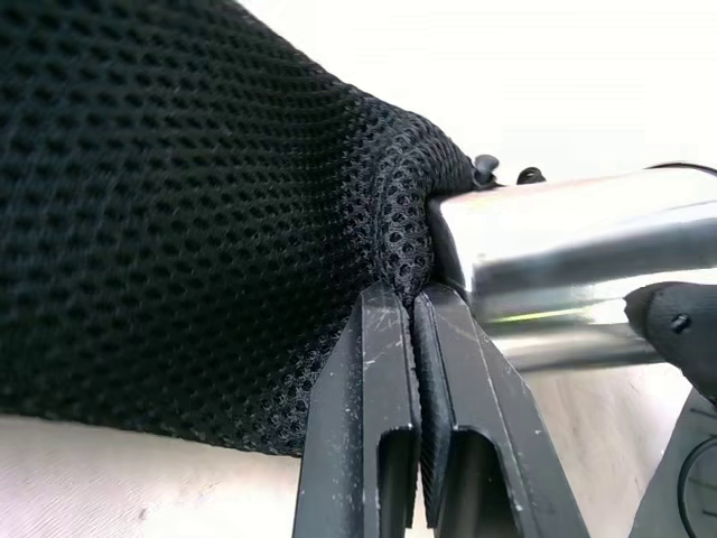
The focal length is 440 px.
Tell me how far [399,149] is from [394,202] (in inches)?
0.58

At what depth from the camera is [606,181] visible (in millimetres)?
109

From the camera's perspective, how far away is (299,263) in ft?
0.323

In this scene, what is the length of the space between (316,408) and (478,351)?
0.026 meters

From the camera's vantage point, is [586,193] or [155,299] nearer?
[155,299]

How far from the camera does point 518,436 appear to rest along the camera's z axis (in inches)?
2.25

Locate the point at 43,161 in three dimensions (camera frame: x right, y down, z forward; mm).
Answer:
(-48, -17, 67)

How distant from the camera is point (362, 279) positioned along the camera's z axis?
0.338ft

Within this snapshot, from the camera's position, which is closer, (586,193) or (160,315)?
(160,315)

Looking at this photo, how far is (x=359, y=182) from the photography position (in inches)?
4.17

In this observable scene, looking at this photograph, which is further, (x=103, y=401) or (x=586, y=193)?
(x=586, y=193)

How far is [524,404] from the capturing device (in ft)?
0.201

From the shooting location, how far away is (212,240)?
0.273ft

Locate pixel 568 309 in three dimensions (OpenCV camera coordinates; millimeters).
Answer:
(43, 8, 92)

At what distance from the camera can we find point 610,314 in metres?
0.092

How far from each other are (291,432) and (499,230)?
0.199 feet

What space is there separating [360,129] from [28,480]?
0.099m

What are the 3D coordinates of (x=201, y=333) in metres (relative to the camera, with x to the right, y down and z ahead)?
(-0.030, 0.012, 0.083)

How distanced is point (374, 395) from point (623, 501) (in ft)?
0.825

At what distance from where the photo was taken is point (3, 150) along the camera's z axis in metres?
0.064

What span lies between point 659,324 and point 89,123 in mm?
108
